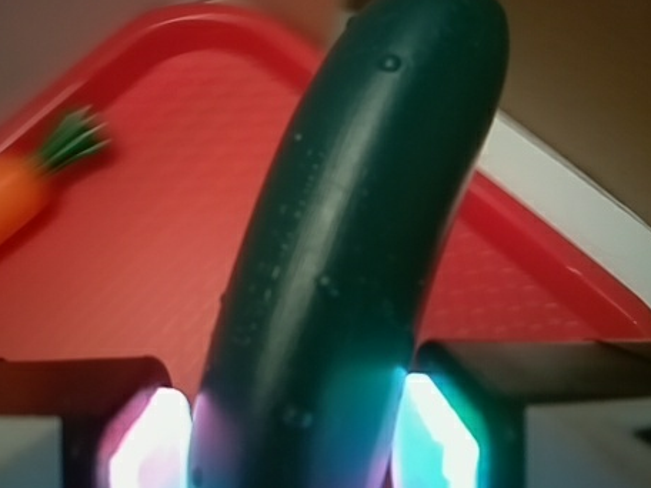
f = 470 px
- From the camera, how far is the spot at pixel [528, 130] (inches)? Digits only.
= 9.9
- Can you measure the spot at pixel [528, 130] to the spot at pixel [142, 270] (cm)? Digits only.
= 20.7
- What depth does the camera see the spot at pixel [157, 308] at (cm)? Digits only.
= 20.0
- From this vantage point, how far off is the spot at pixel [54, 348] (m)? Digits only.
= 0.190
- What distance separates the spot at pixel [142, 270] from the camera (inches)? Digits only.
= 8.0
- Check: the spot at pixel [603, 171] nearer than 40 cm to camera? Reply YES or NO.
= YES
